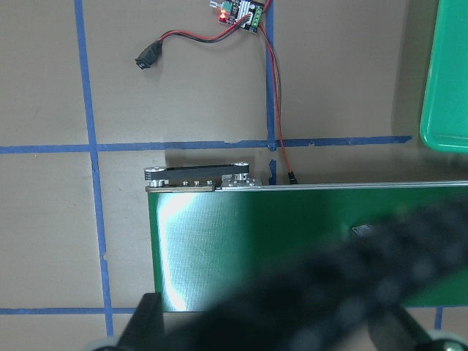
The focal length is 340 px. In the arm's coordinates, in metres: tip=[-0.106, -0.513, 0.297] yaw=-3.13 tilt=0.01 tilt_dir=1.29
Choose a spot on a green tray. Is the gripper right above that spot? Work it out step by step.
Green tray: pixel (444, 121)
Going straight down, the gripper lands at: (262, 298)
Offset right in the picture ≈ 0.258 m
Offset up in the picture ≈ 0.088 m
Picture right, in the arm's axes = (cos(yaw), sin(yaw)) = (cos(-3.13), sin(-3.13)) = (-1.000, -0.012)
Picture up, in the arm's axes = (-sin(yaw), cos(yaw)) = (0.012, -1.000)
Move = offset right · picture right + offset up · picture up = 0.258 · (-1.000, -0.012) + 0.088 · (0.012, -1.000) = (-0.257, -0.091) m
New position = tip + move = (-0.106, -0.513) + (-0.257, -0.091) = (-0.363, -0.604) m
Length of the move = √((-0.257)² + (-0.091)²) = 0.273 m
Lined up (within 0.02 m)? 0.273 ≥ 0.02, so no
